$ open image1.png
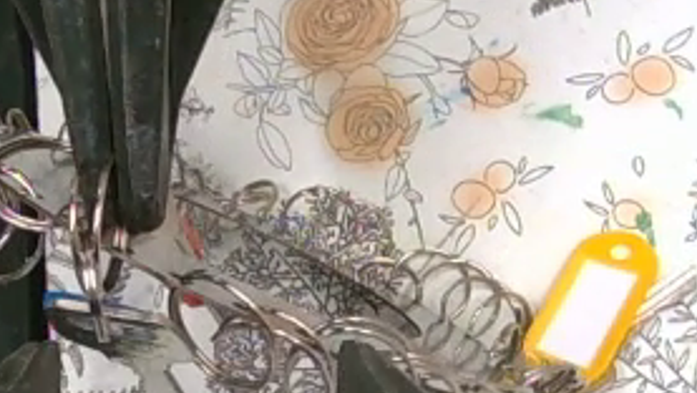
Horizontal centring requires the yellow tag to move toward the left.
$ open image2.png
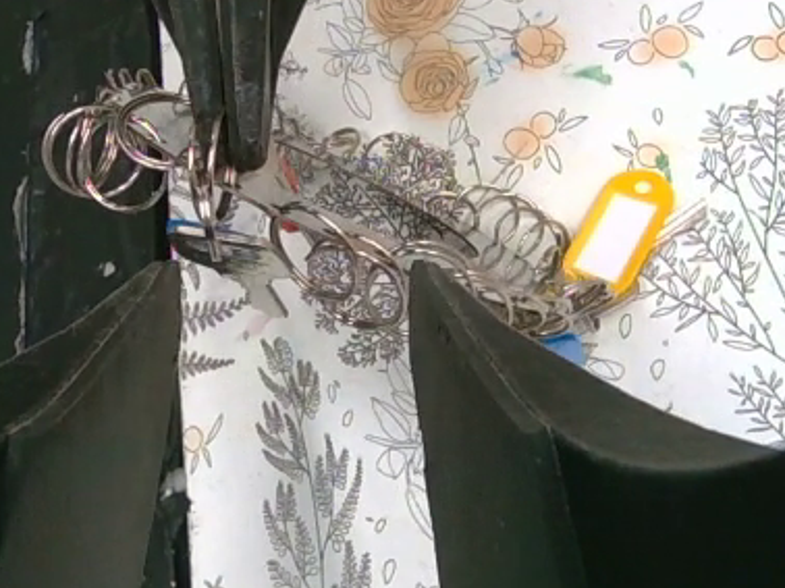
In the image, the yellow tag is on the right.
